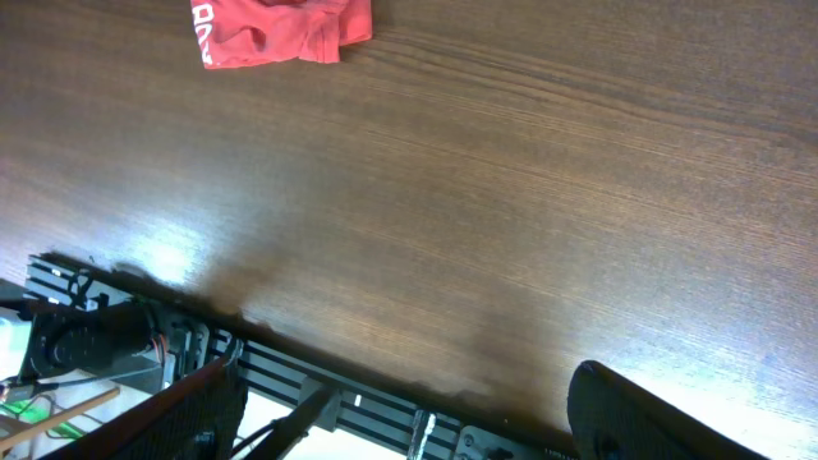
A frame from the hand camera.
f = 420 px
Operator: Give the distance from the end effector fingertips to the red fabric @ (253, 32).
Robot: 44.3 cm.
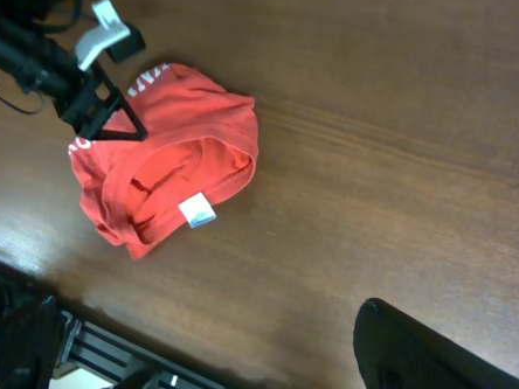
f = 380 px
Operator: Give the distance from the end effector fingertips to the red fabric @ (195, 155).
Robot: 37.7 cm.
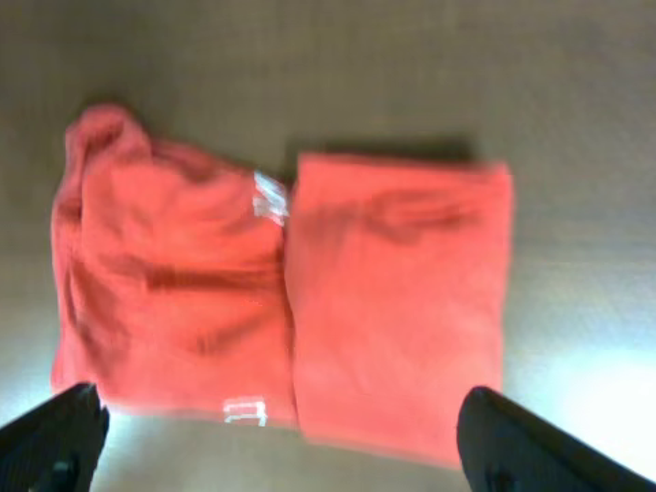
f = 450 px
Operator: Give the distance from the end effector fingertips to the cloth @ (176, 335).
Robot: 31.3 cm.
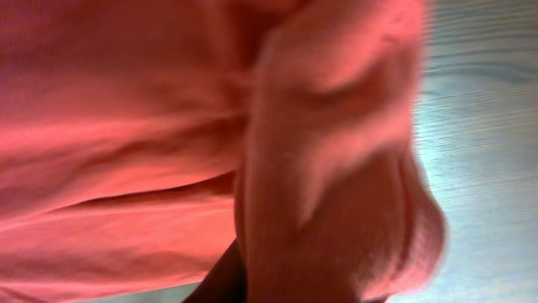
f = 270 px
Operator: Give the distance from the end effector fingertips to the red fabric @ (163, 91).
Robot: 8.1 cm.
